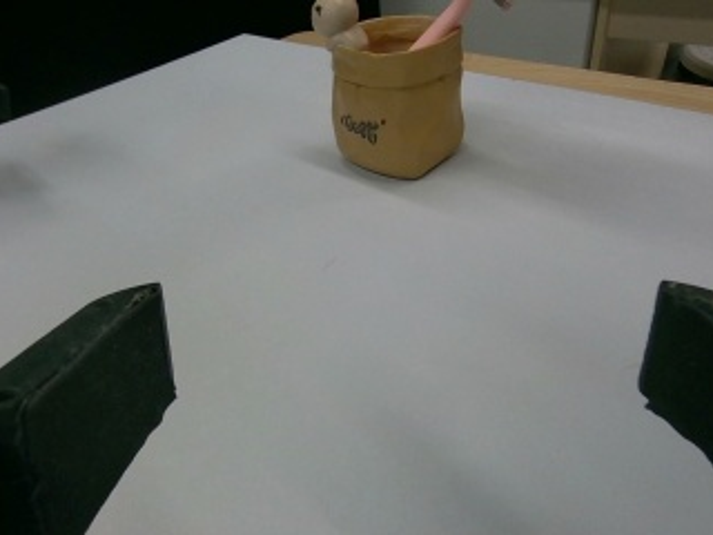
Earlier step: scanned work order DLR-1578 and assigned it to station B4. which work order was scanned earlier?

DLR-1578

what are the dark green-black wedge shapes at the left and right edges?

the gripper's fingers

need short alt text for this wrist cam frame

A tan pot holding a few items sits on a white tabletop, with dark gripper fingers in the foreground.

How far away does point (609, 41) sit from the point where this was shot? A rough figure will do. Reply in plain English.

That's 1293 millimetres.

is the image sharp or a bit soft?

It's a bit soft and grainy, with little fine detail.

